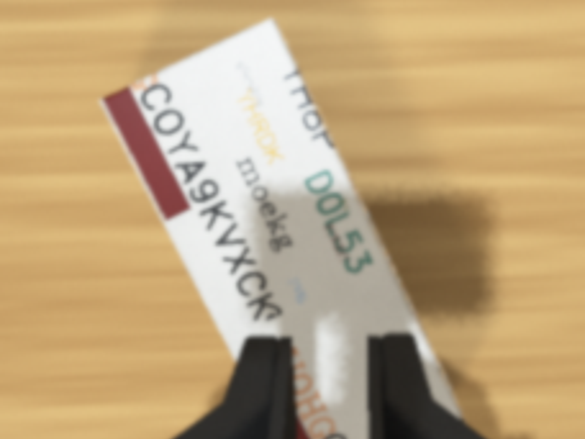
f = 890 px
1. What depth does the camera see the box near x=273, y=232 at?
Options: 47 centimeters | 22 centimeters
22 centimeters
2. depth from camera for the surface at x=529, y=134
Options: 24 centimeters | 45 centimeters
24 centimeters
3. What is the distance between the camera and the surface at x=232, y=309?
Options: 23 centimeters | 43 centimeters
23 centimeters
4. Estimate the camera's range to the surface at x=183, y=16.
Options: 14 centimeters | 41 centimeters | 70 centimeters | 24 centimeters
24 centimeters
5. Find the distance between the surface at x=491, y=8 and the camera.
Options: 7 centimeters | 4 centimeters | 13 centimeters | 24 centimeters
24 centimeters
